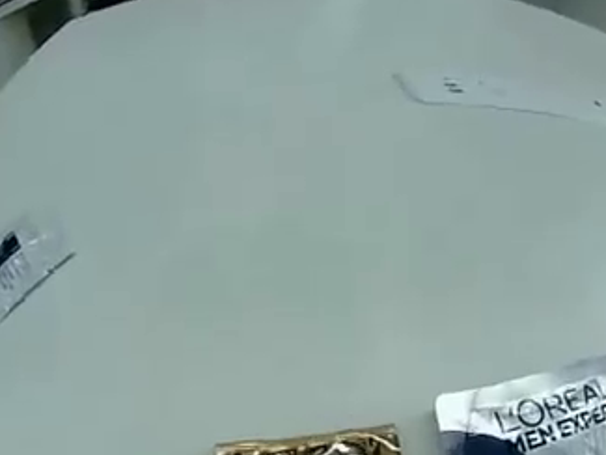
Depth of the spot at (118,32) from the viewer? 18.2 in
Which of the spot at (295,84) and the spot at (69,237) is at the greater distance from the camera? the spot at (295,84)
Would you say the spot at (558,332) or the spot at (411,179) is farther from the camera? the spot at (411,179)
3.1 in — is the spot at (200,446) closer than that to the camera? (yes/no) no
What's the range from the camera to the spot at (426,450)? 4.6 in
